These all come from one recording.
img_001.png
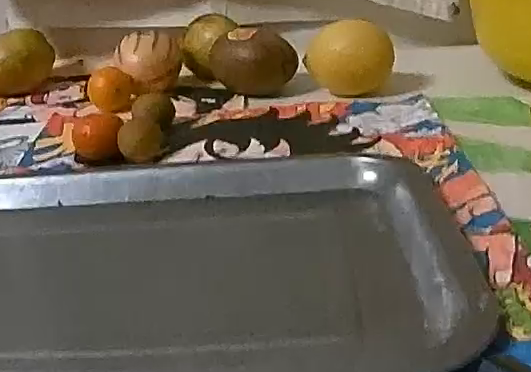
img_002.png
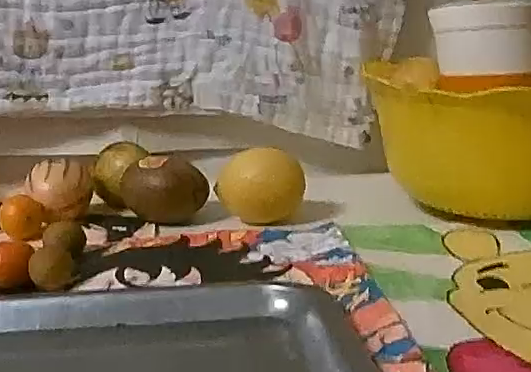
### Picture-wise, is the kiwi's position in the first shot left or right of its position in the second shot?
right

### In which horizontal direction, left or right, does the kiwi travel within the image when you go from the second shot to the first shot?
right

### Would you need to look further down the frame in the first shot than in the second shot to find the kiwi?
no

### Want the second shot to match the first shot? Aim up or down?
down

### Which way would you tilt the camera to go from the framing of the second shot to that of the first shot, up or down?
down

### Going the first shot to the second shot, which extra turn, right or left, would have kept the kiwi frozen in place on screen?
left

